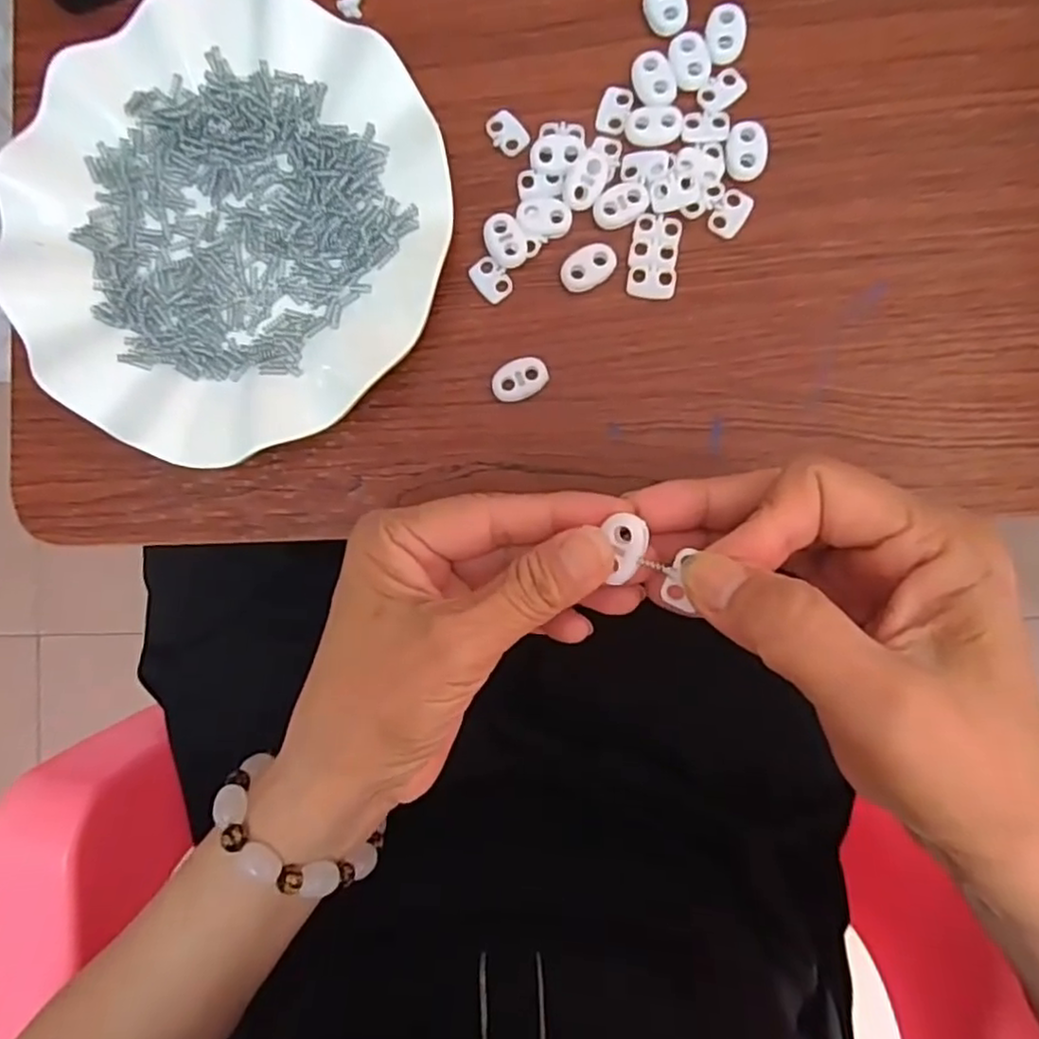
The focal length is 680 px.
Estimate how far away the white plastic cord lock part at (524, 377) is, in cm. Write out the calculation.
Opposite edges: (491, 379), (549, 379)
Real span: about 2.4 cm
Span in the image = 549 - 491 = 58 px
Depth = focal length * real span / span in the image = 680 * 2.4 / 58 = 28.1 cm
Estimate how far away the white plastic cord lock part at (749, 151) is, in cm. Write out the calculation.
Opposite edges: (746, 120), (746, 182)
Real span: about 2.4 cm
Span in the image = 182 - 120 = 62 px
Depth = focal length * real span / span in the image = 680 * 2.4 / 62 = 26.3 cm
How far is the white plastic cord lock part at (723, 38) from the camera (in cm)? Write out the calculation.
Opposite edges: (725, 3), (725, 66)
Real span: about 2.5 cm
Span in the image = 66 - 3 = 63 px
Depth = focal length * real span / span in the image = 680 * 2.5 / 63 = 27.0 cm
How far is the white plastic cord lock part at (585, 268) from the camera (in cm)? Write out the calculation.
Opposite edges: (561, 284), (614, 252)
Real span: about 2.5 cm
Span in the image = sqrt((614 - 561)^2 + (284 - 252)^2) = 62 px
Depth = focal length * real span / span in the image = 680 * 2.5 / 62 = 27.4 cm
